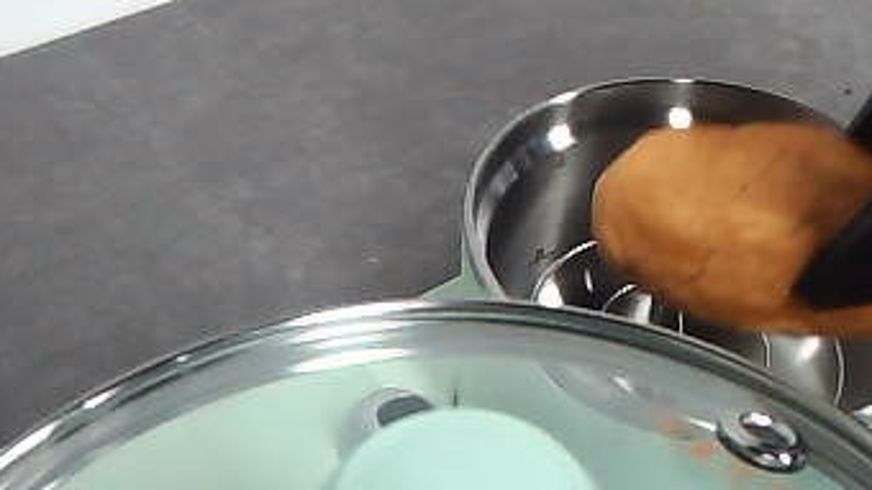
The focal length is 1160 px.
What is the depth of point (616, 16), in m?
0.70
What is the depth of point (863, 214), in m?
0.32
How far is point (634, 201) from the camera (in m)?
0.35
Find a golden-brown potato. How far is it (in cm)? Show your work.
Position in the image: (714, 219)
Endpoints: (593, 229), (839, 229)
Size in pixels = 839 - 593 = 246 px
Actual size ≈ 7.4 cm
Depth = focal length * actual size / size in pixels = 1160 * 7.4 / 246 = 34.9 cm
